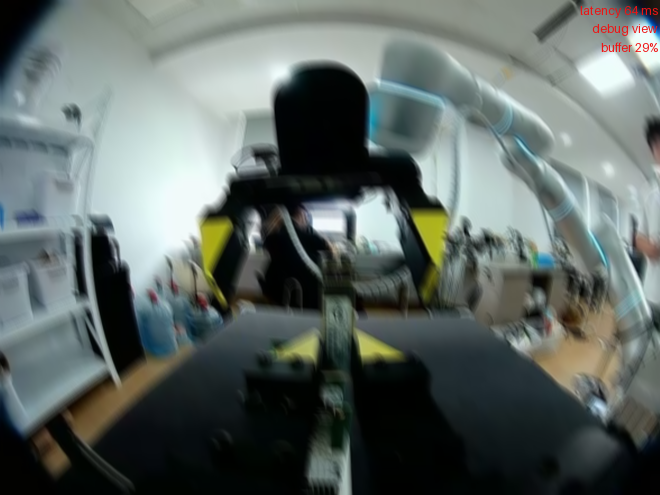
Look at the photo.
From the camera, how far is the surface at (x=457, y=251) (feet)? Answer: 7 feet.
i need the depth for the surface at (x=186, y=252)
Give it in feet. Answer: 8 feet.
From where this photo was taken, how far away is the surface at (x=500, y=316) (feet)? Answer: 5 feet.
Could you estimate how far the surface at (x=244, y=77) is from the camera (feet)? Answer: 6 feet.
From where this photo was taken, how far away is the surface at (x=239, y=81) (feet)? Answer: 7 feet.
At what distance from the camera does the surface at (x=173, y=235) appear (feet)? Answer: 7 feet.
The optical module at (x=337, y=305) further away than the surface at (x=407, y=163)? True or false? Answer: False.
